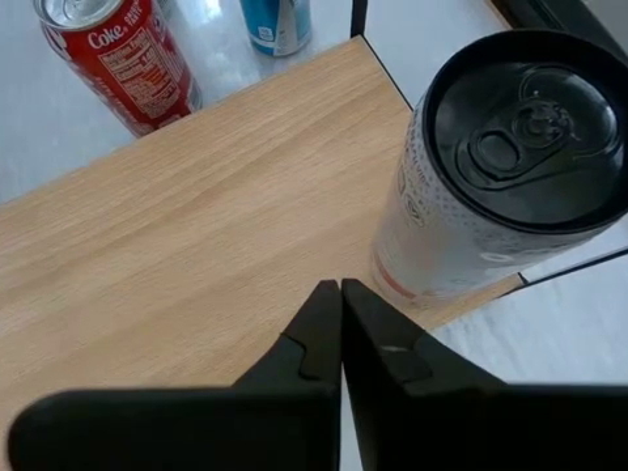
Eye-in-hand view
How far is the spot at pixel (463,220) from me, looking through this camera? Answer in centimetres. Reply in plain English.
Depth: 11.2 centimetres.
From this vantage point, how far off is the spot at pixel (555,216)? Answer in centimetres. Reply in plain English.
Depth: 10.6 centimetres.
Along the viewing direction, how far away is the spot at pixel (332,319)? Answer in centimetres. Reply in plain English.
About 8.2 centimetres.
Estimate how far from the lens the spot at pixel (280,83) is. Answer in centimetres. Reply in plain English.
28.9 centimetres from the camera.
Looking from the camera, how much further away is the spot at pixel (153,297) than the spot at pixel (326,342)? Answer in centimetres. Reply in plain English.
Roughly 18.3 centimetres farther from the camera.
